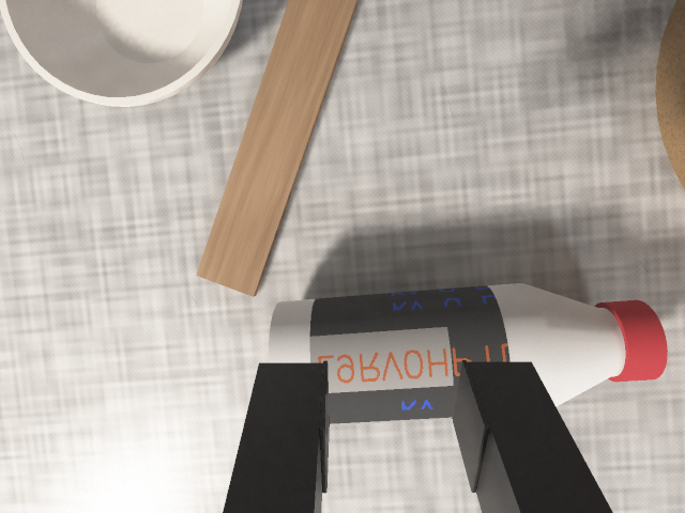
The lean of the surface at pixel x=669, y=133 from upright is 11°.
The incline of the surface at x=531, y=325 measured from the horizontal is 33°.
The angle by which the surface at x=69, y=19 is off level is 36°.
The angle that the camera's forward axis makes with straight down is 5°.
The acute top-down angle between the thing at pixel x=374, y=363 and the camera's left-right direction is 5°.
